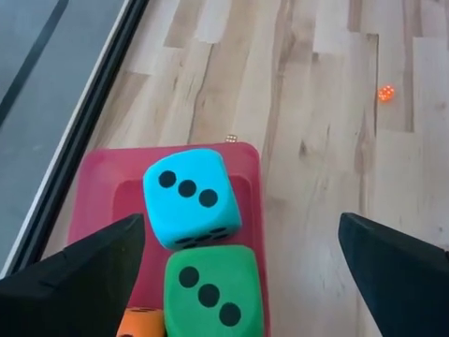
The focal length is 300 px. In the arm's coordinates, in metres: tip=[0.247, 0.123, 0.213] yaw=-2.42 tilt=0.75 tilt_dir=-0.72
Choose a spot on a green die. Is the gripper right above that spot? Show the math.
Green die: pixel (212, 294)
Going straight down, the gripper lands at: (251, 265)
Offset right in the image ≈ -0.031 m
Offset up in the image ≈ -0.023 m
Image right, in the arm's axes = (cos(yaw), sin(yaw)) = (cos(-2.42), sin(-2.42)) = (-0.751, -0.661)
Image up, in the arm's axes = (-sin(yaw), cos(yaw)) = (0.661, -0.751)
Move = offset right × image right + offset up × image up = -0.031 × (-0.751, -0.661) + (-0.023) × (0.661, -0.751) = (0.008, 0.038) m
Goal = tip + move = (0.247, 0.123) + (0.008, 0.038) = (0.255, 0.161) m
Length of the move = √(0.008² + 0.038²) = 0.039 m
Lined up (within 0.02 m)? 0.039 ≥ 0.02, so no
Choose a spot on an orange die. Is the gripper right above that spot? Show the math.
Orange die: pixel (142, 323)
Going straight down, the gripper lands at: (251, 265)
Offset right in the image ≈ -0.088 m
Offset up in the image ≈ -0.045 m
Image right, in the arm's axes = (cos(yaw), sin(yaw)) = (cos(-2.42), sin(-2.42)) = (-0.751, -0.661)
Image up, in the arm's axes = (-sin(yaw), cos(yaw)) = (0.661, -0.751)
Move = offset right × image right + offset up × image up = -0.088 × (-0.751, -0.661) + (-0.045) × (0.661, -0.751) = (0.036, 0.092) m
Goal = tip + move = (0.247, 0.123) + (0.036, 0.092) = (0.283, 0.215) m
Length of the move = √(0.036² + 0.092²) = 0.099 m
Lined up (within 0.02 m)? 0.099 ≥ 0.02, so no
